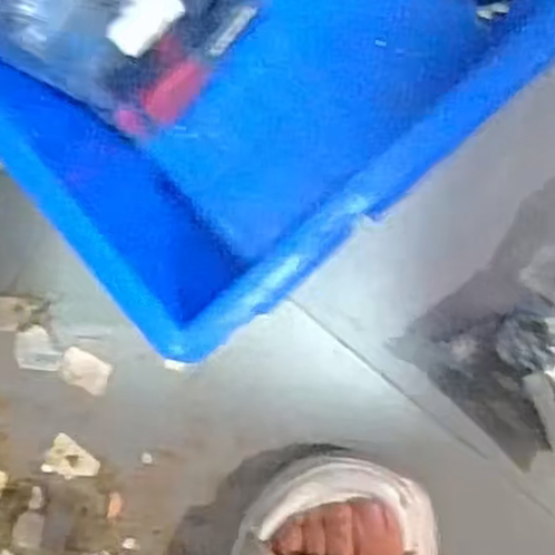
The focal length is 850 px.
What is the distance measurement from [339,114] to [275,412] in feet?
0.560

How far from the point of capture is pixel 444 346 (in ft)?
1.473

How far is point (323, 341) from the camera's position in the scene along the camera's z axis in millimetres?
474

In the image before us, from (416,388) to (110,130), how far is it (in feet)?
0.698

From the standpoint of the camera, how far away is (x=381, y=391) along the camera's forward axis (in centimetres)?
46.5

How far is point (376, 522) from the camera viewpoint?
0.426 m

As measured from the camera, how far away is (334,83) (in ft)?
1.548

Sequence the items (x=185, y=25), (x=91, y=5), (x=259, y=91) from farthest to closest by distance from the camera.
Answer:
(x=259, y=91), (x=185, y=25), (x=91, y=5)

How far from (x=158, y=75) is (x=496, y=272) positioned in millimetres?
203

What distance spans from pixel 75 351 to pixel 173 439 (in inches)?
3.00

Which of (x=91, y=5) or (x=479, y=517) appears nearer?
(x=91, y=5)

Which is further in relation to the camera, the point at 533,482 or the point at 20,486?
the point at 20,486

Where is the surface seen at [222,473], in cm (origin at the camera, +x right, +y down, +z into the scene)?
(-3.0, 10.6, 48.5)

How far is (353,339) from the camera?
472mm

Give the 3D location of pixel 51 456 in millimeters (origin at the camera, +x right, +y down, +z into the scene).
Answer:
(-127, 100, 502)

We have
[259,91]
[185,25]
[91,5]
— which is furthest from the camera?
[259,91]

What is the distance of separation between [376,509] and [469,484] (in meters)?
0.061

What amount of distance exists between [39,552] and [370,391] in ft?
0.696

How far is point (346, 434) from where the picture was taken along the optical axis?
0.473 meters

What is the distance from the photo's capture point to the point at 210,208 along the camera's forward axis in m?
0.478

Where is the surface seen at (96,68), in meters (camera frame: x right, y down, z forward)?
(-0.086, -0.099, 0.400)

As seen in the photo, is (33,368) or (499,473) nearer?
(499,473)

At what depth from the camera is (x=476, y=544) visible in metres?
0.460
